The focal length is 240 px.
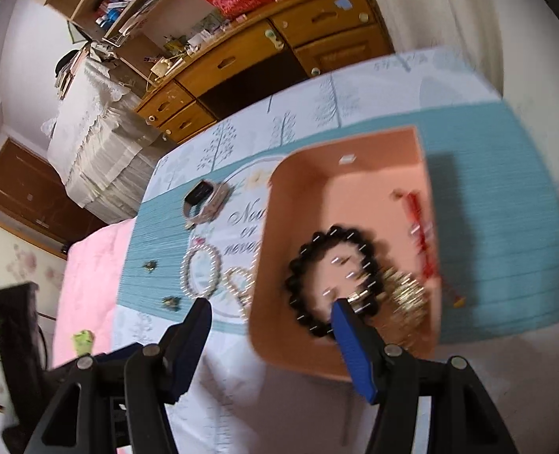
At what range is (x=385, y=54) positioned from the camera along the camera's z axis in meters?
0.65

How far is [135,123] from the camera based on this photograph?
3.634ft

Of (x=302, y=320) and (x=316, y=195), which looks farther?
(x=316, y=195)

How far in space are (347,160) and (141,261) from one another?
0.38 meters

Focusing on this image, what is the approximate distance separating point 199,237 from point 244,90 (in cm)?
94.0

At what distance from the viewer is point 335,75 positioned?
315 mm

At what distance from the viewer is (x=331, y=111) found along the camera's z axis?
0.928ft

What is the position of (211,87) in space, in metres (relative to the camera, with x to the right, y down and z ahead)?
(-0.288, -0.612, 0.894)

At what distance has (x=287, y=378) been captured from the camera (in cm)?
17.5

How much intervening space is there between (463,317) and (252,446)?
0.698 feet

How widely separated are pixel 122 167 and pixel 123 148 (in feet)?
0.66

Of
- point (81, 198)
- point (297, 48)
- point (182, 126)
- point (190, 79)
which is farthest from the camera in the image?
point (81, 198)

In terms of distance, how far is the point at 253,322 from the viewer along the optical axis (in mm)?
167

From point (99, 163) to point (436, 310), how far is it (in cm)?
178.5

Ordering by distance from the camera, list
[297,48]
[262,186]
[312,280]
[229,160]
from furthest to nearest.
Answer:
[297,48] → [229,160] → [262,186] → [312,280]

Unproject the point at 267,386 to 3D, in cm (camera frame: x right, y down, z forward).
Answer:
(-0.9, 14.0, 18.0)

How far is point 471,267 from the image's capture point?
13.6 centimetres

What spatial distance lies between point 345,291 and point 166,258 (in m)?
0.28

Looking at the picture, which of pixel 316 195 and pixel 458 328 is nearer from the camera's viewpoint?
pixel 458 328

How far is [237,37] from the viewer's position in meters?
0.68

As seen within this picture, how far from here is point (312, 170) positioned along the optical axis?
227 mm

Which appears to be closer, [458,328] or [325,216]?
[458,328]

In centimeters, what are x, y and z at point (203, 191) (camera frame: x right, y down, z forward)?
(-11.0, -5.3, 33.8)
